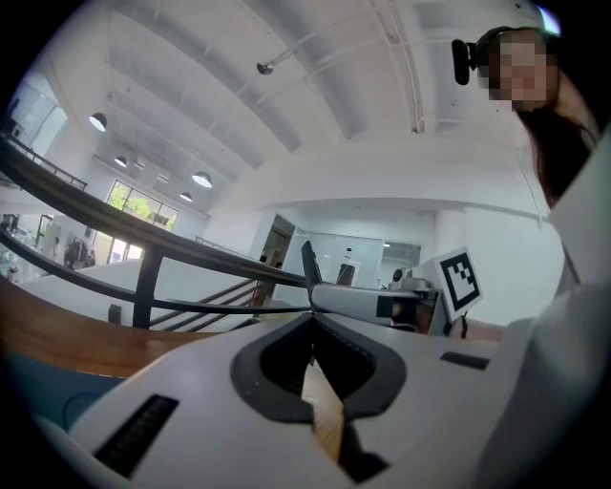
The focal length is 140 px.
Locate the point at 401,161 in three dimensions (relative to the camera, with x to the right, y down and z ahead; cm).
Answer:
(127.4, -113.8, 161.8)

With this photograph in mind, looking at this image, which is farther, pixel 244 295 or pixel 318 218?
pixel 318 218

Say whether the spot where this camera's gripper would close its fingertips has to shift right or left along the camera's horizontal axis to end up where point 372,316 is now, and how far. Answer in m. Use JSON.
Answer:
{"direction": "right", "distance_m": 0.052}

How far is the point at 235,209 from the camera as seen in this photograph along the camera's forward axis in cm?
397.1

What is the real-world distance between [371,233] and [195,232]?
20.453ft

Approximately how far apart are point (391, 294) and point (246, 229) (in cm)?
370.6

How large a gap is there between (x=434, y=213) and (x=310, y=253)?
3.958 m

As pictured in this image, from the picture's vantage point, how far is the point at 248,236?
3.304 meters

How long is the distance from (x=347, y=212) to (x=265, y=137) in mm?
2737

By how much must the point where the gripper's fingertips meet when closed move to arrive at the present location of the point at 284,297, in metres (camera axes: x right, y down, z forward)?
(-0.695, 1.435, 3.778)

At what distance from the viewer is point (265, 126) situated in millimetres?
2500

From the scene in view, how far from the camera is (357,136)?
2232 millimetres

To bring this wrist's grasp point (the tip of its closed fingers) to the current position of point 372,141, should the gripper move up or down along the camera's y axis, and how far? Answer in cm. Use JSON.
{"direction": "up", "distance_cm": 177.9}

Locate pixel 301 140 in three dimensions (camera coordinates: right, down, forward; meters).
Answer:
(-0.163, -2.344, 2.839)

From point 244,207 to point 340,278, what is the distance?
10.430ft

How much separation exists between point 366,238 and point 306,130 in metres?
2.819

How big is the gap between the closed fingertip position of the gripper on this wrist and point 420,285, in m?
0.115

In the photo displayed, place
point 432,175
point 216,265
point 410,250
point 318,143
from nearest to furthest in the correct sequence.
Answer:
point 216,265
point 432,175
point 318,143
point 410,250

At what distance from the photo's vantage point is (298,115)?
7.223ft

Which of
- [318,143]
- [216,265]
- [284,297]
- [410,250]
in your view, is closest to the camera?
[216,265]

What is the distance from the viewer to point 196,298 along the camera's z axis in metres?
1.539

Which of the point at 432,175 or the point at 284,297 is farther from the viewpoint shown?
the point at 284,297

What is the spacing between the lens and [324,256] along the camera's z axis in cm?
390.5

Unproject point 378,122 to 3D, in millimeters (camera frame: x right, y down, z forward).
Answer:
(1169, -2041, 1840)

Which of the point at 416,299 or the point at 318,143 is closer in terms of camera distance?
the point at 416,299

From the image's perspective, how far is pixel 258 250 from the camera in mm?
3361

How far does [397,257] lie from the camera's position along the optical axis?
3.339 m
